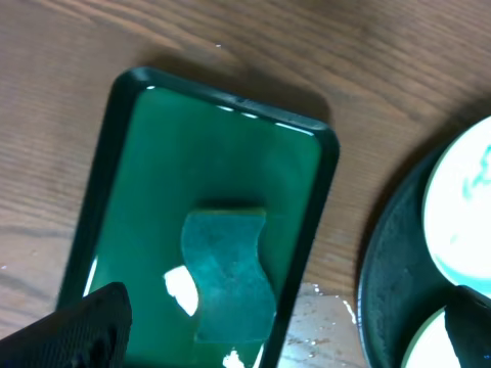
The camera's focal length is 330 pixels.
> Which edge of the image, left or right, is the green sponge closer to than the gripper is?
left
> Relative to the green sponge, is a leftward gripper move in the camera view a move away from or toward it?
toward
